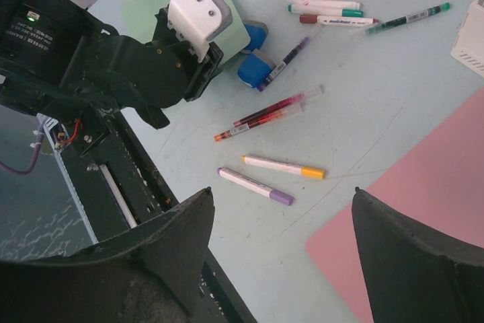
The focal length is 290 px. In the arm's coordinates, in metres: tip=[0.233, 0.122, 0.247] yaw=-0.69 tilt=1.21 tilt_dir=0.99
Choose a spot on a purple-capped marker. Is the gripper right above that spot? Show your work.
Purple-capped marker: pixel (275, 195)
Spot straight below the gripper: (335, 229)
Error right in the picture ≈ -0.077 m
Error up in the picture ≈ 0.046 m
Picture right, in the arm's axes = (cos(yaw), sin(yaw)) = (cos(-0.69), sin(-0.69)) = (0.771, -0.637)
Picture up, in the arm's axes = (-sin(yaw), cos(yaw)) = (0.637, 0.771)
Move = error right × picture right + error up × picture up = -0.077 × (0.771, -0.637) + 0.046 × (0.637, 0.771) = (-0.030, 0.085) m
New position = tip + move = (0.233, 0.122) + (-0.030, 0.085) = (0.203, 0.207) m
Distance to move = √((-0.030)² + 0.085²) = 0.090 m
Lined up (within 0.02 m)? 0.090 ≥ 0.02, so no
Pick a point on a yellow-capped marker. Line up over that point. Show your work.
Yellow-capped marker: pixel (307, 171)
Spot straight below the gripper: (335, 229)
Error right in the picture ≈ -0.032 m
Error up in the picture ≈ 0.075 m
Picture right, in the arm's axes = (cos(yaw), sin(yaw)) = (cos(-0.69), sin(-0.69)) = (0.771, -0.637)
Picture up, in the arm's axes = (-sin(yaw), cos(yaw)) = (0.637, 0.771)
Move = error right × picture right + error up × picture up = -0.032 × (0.771, -0.637) + 0.075 × (0.637, 0.771) = (0.023, 0.078) m
New position = tip + move = (0.233, 0.122) + (0.023, 0.078) = (0.256, 0.200) m
Distance to move = √(0.023² + 0.078²) = 0.081 m
Already lined up (within 0.02 m)? 0.081 ≥ 0.02, so no
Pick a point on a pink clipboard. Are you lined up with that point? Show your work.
Pink clipboard: pixel (474, 184)
Spot straight below the gripper: (335, 229)
Error right in the picture ≈ 0.165 m
Error up in the picture ≈ 0.047 m
Picture right, in the arm's axes = (cos(yaw), sin(yaw)) = (cos(-0.69), sin(-0.69)) = (0.771, -0.637)
Picture up, in the arm's axes = (-sin(yaw), cos(yaw)) = (0.637, 0.771)
Move = error right × picture right + error up × picture up = 0.165 × (0.771, -0.637) + 0.047 × (0.637, 0.771) = (0.157, -0.069) m
New position = tip + move = (0.233, 0.122) + (0.157, -0.069) = (0.390, 0.053) m
Distance to move = √(0.157² + (-0.069)²) = 0.171 m
Lined up (within 0.02 m)? 0.171 ≥ 0.02, so no
